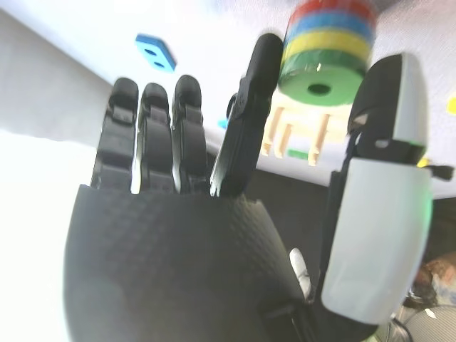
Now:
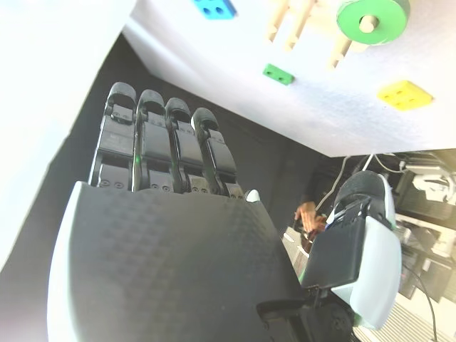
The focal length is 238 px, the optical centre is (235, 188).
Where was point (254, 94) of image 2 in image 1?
[292, 166]
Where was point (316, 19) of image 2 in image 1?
[299, 130]
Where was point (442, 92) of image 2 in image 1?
[435, 158]
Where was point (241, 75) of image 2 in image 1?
[275, 156]
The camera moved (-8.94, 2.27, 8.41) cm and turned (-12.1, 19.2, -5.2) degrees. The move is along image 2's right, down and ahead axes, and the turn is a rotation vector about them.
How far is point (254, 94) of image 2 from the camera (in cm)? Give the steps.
Same point in image 1: (292, 166)
Lens distortion: small
With the camera's turn undone = (292, 166) rotated by (12.1, -19.2, 5.2) degrees = (216, 116)
Parallax in x = 216 - 254 = -38 px
Pixels from centre = 216 - 235 = -19 px
Depth = (focal length * move right - pixels from centre * move ahead) / parallax = (238 * (-8.94) - (-19) * 8.41) / (-38) = (-2127.72 - (-159.79)) / (-38) = -1967.93 / (-38) = 51.8 cm
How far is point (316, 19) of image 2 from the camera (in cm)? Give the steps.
Same point in image 1: (299, 130)
Lens distortion: small
With the camera's turn undone = (299, 130) rotated by (12.1, -19.2, 5.2) degrees = (227, 79)
Parallax in x = 227 - 316 = -89 px
Pixels from centre = 227 - 235 = -8 px
Depth = (focal length * move right - pixels from centre * move ahead) / parallax = (238 * (-8.94) - (-8) * 8.41) / (-89) = (-2127.72 - (-67.28)) / (-89) = -2060.44 / (-89) = 23.2 cm
